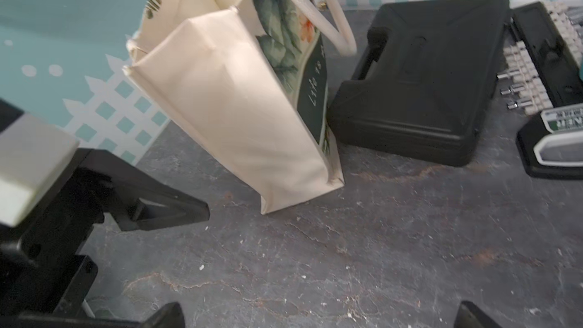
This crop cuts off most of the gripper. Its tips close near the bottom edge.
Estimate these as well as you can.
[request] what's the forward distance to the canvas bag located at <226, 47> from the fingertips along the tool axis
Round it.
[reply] 20 cm
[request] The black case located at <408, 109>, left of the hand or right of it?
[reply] Right
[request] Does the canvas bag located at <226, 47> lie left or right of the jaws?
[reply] Left
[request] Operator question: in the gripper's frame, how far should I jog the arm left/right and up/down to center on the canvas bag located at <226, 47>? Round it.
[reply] Left by 9 cm and up by 7 cm
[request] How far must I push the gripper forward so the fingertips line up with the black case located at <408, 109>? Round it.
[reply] 27 cm
